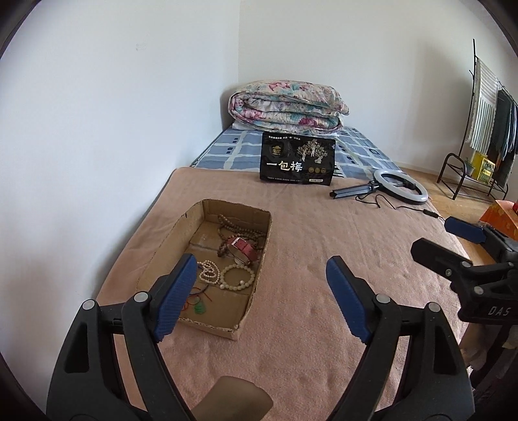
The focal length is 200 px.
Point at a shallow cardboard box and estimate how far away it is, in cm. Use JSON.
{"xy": [193, 234], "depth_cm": 41.6}
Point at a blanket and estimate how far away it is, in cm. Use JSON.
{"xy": [279, 106], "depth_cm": 109.2}
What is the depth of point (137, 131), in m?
0.41
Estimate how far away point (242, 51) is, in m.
1.26
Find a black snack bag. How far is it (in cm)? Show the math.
Position in the image: (290, 158)
Opposite edges: (295, 183), (299, 135)
Size in pixels = sqrt((299 - 295)^2 + (183 - 135)^2) = 48 px
True size: about 15.0 cm
Distance = focal length * true size / size in pixels = 200 * 15.0 / 48 = 62.5 cm
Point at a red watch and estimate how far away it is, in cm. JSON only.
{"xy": [238, 246], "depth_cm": 33.2}
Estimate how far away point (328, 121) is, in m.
1.13
